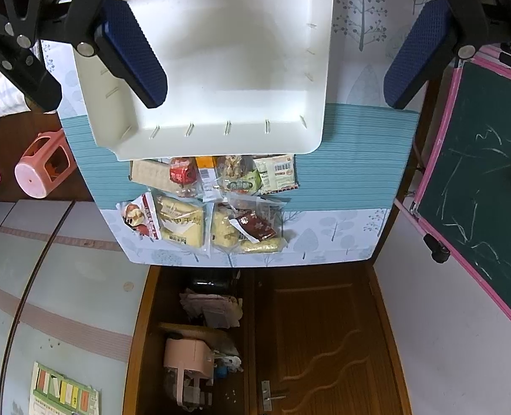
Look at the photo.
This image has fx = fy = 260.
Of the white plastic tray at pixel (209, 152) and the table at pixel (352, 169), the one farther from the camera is the table.
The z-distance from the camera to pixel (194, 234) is 498 mm.
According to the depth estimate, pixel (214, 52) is 310 mm from the camera.
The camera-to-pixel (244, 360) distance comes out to 1301 mm.
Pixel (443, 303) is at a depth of 873 mm.
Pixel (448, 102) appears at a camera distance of 463 mm.
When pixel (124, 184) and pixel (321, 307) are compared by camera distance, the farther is pixel (321, 307).
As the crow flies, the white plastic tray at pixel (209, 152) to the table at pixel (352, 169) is 263 mm.
